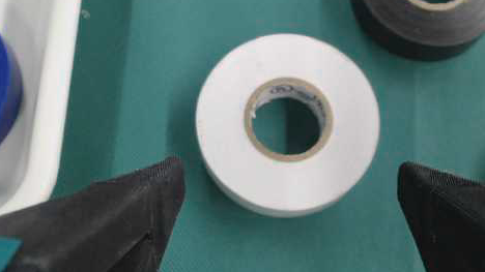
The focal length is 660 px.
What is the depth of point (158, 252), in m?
0.148
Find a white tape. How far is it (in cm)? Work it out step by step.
Pixel: (226, 125)
Opposite edges: (195, 125), (379, 125)
Span in the image = 379 - 195 = 184 px
True span ~ 7.5 cm
Depth = focal length * true span / span in the image = 660 * 7.5 / 184 = 26.9 cm
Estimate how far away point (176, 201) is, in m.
0.162
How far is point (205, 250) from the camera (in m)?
0.269
